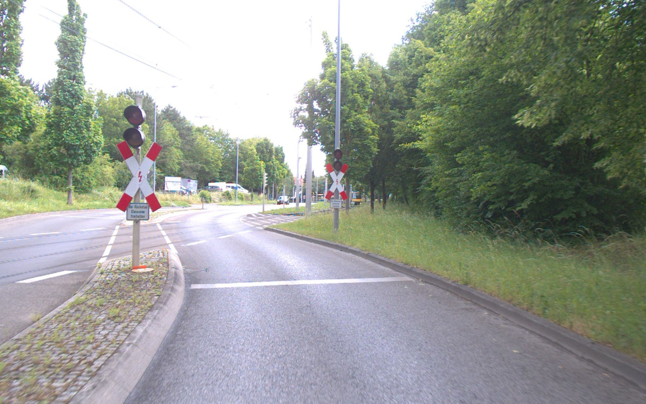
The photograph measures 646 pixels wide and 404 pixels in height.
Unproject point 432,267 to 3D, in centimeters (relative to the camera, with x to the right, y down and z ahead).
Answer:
(207, 119, 1111)

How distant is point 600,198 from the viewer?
1563 cm

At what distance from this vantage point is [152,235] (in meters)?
21.6

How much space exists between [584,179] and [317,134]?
14.7m

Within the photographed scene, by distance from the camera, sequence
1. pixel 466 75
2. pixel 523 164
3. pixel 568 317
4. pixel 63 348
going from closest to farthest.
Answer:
pixel 63 348
pixel 568 317
pixel 523 164
pixel 466 75

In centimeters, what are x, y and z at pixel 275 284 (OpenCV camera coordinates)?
(-82, 136, 1018)

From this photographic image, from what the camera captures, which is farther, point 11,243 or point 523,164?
point 11,243

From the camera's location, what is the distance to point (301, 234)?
841 inches

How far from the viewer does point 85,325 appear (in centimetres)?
625

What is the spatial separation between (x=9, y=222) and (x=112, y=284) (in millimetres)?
18926

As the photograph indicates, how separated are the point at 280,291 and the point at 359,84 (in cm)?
2122

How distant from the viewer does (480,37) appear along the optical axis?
7922 millimetres

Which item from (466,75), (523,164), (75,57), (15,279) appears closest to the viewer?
(15,279)

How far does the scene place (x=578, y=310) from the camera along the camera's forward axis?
6.56m

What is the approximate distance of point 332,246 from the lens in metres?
17.8

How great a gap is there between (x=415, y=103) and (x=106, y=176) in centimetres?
3346

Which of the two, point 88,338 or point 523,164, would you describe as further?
point 523,164

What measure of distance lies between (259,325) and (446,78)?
11.8m

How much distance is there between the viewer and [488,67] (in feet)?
53.2

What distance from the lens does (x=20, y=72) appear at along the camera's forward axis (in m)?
29.3

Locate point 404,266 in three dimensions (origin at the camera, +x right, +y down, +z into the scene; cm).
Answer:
(165, 126, 1195)

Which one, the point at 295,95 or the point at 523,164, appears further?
the point at 295,95

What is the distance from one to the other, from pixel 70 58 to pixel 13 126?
11.4 metres
